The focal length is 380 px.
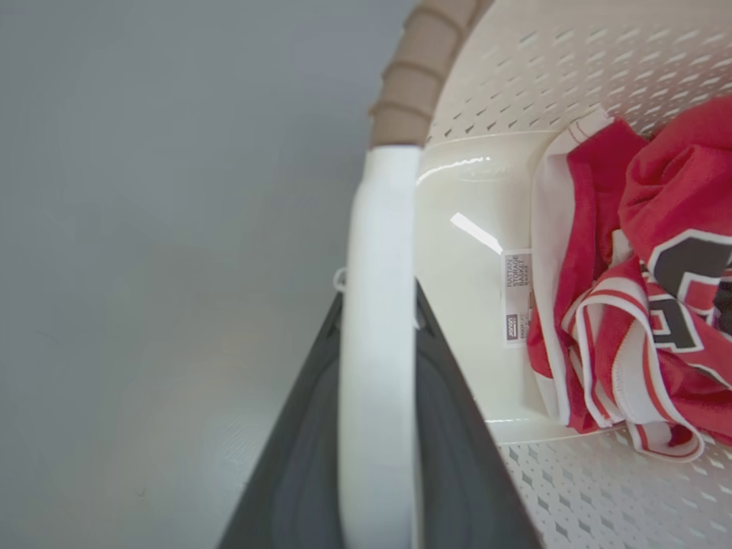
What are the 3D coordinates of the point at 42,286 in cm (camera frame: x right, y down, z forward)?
(-17.6, 0.6, 19.8)

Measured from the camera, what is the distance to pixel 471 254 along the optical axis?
0.655 ft

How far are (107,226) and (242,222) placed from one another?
73 millimetres

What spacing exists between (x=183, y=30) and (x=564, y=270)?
9.54 inches

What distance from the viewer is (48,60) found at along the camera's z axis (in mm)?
201

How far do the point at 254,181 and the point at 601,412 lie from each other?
210 millimetres

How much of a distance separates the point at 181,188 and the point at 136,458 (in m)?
0.15

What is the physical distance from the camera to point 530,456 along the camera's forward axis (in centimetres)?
19.8

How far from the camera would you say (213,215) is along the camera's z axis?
0.653 ft

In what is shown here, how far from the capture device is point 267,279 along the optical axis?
206 millimetres

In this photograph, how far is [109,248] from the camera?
198 millimetres

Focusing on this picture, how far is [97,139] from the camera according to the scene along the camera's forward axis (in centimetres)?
19.9

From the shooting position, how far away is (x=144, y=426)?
20.9cm

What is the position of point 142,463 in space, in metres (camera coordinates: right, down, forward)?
(-0.127, 0.108, 0.212)
